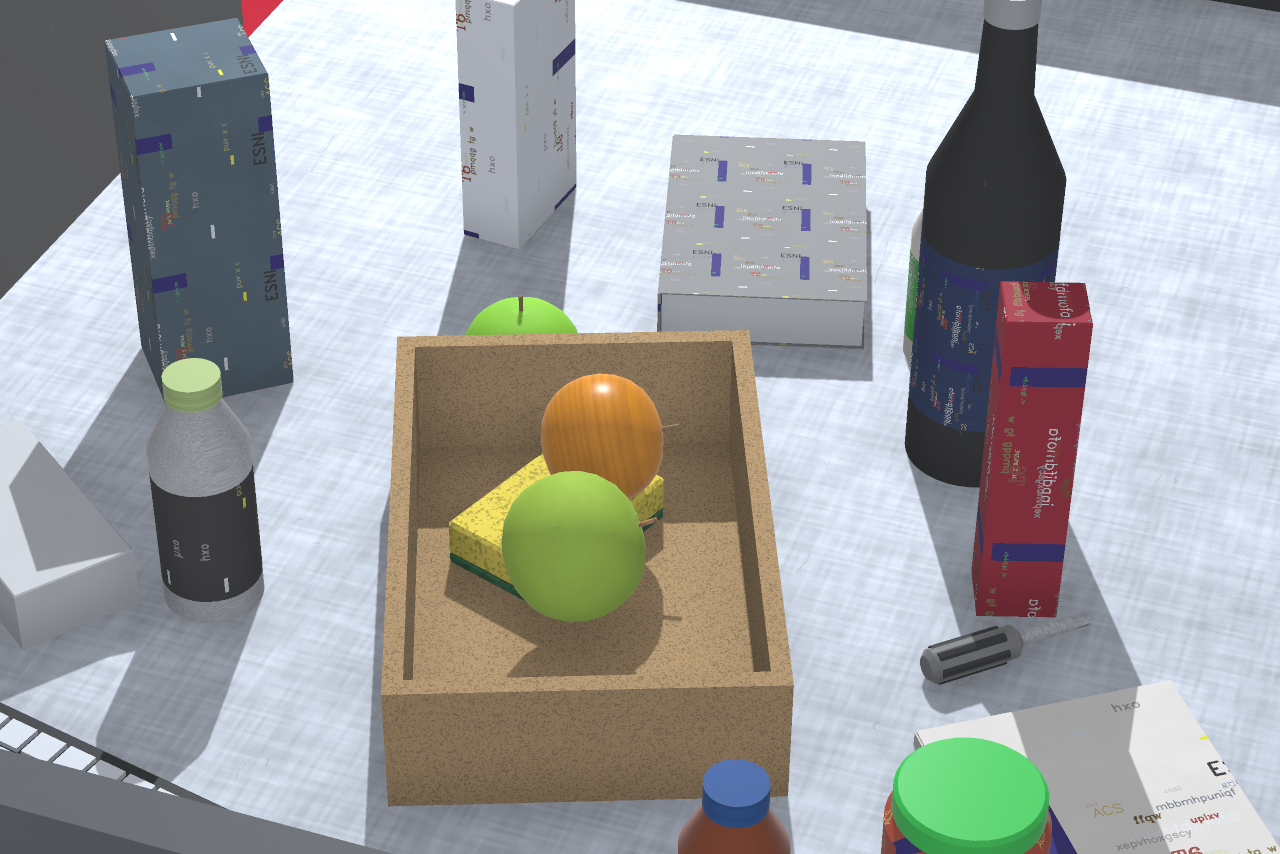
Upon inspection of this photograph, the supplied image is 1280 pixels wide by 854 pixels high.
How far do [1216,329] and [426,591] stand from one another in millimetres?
537

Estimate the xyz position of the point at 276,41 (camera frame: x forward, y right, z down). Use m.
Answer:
(2.033, -0.260, -0.276)

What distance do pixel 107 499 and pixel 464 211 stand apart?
1.096 feet

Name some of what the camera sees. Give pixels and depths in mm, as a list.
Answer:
- bottle [980, 243]: 1528 mm
- book [766, 240]: 1766 mm

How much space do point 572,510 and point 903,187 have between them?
0.519 metres

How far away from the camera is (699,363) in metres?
1.620

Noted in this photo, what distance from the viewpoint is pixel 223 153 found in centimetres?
159.4

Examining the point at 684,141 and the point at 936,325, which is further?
the point at 684,141

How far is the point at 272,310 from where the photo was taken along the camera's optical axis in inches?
65.64

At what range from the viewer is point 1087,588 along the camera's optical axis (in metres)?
1.556

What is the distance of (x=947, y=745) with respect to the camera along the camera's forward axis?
1.265 m

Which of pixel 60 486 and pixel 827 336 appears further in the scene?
pixel 827 336

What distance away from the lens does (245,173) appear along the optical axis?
1.607m

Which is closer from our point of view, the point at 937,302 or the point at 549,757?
the point at 549,757

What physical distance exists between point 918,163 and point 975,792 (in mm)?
747

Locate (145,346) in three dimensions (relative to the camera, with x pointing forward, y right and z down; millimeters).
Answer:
(1713, -298, -49)

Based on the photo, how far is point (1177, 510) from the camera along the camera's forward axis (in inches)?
63.45

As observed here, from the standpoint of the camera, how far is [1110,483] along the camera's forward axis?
1.631 meters
